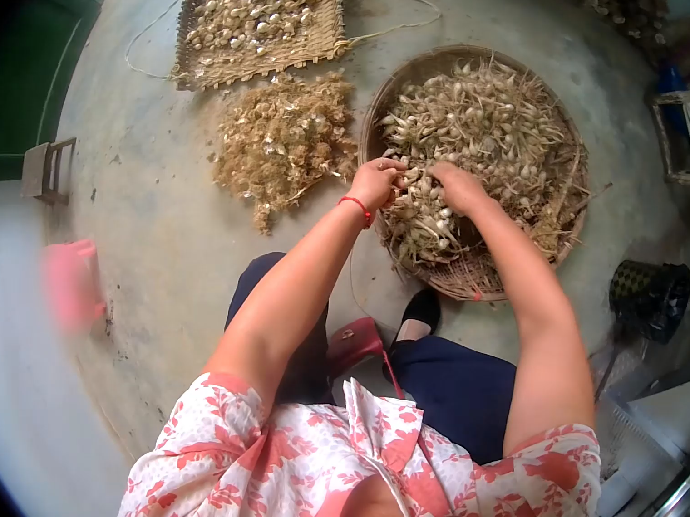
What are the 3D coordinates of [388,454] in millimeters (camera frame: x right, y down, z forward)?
(35, 173, 199)

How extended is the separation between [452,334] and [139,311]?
90.6 cm

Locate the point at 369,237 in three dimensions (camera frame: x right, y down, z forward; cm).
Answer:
(5.3, -4.5, 60.1)

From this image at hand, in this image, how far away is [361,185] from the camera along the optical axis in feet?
1.240

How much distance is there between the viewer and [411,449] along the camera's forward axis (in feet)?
0.690

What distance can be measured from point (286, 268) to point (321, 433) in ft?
0.597

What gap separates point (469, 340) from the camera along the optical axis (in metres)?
0.631

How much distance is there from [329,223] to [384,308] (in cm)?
35.3

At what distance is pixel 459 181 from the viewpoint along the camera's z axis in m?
0.430

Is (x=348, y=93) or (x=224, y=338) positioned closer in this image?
(x=224, y=338)

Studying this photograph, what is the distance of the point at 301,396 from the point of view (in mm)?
480

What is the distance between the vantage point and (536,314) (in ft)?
0.849

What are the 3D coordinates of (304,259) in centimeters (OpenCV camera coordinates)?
(-4.7, 0.1, 32.4)

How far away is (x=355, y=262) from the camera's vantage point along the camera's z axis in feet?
1.942

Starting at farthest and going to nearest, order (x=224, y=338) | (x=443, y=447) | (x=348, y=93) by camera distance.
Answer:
(x=348, y=93) > (x=224, y=338) > (x=443, y=447)

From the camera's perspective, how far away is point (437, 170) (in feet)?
1.576

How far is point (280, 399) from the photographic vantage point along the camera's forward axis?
48.2 centimetres

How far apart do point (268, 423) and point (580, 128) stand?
963 mm

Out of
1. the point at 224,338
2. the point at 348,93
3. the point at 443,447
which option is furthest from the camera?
the point at 348,93

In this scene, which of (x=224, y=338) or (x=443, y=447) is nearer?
(x=443, y=447)

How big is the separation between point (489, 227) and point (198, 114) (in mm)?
686

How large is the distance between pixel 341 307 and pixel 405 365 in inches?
7.89
